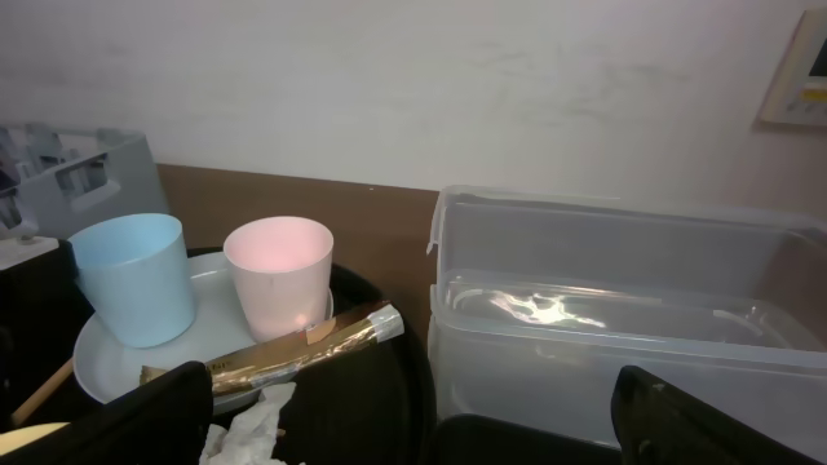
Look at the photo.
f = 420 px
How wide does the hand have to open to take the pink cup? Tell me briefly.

I'd say 6.8 cm.

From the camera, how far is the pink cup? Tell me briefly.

Approximately 33.2 cm.

